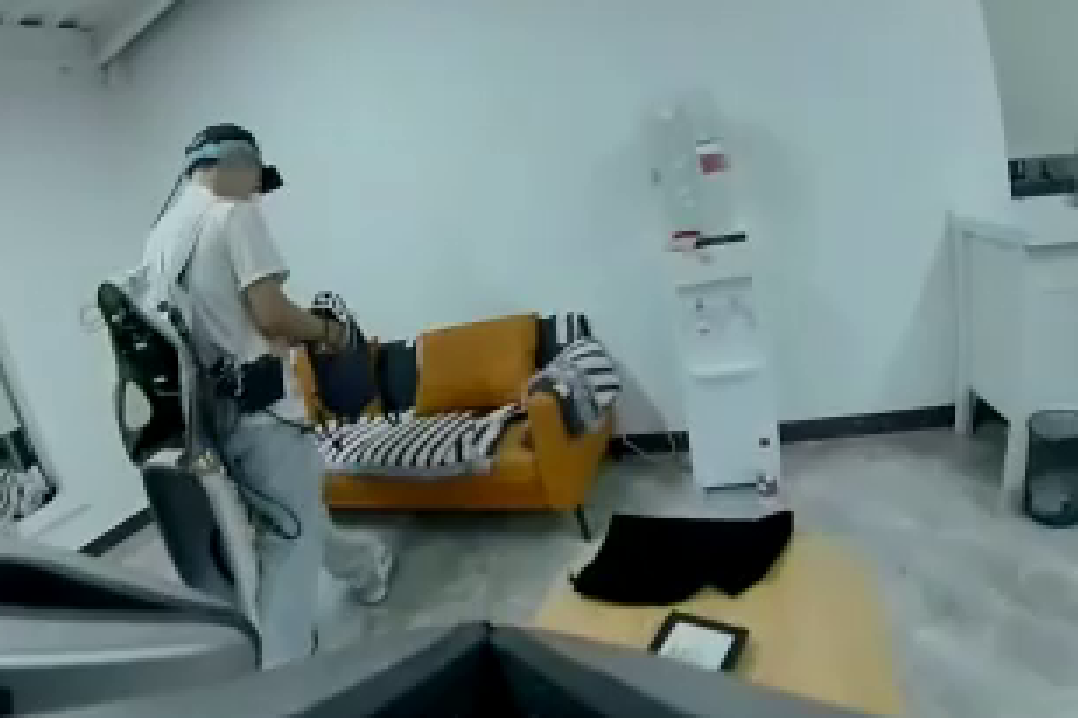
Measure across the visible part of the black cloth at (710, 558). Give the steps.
Real span: about 29.5 cm
Endpoints: (592, 561), (778, 557)
Apparent span = sqrt((778 - 592)^2 + (561 - 557)^2) = 186 px
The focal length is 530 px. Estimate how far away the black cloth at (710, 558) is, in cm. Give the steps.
Distance = focal length * real span / apparent span = 530 * 29.5 / 186 = 84.1 cm
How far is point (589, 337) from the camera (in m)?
1.976
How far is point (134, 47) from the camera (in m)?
2.313
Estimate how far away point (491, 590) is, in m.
1.552
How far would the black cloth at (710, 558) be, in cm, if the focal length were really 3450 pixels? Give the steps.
Distance = focal length * real span / apparent span = 3450 * 29.5 / 186 = 547.2 cm
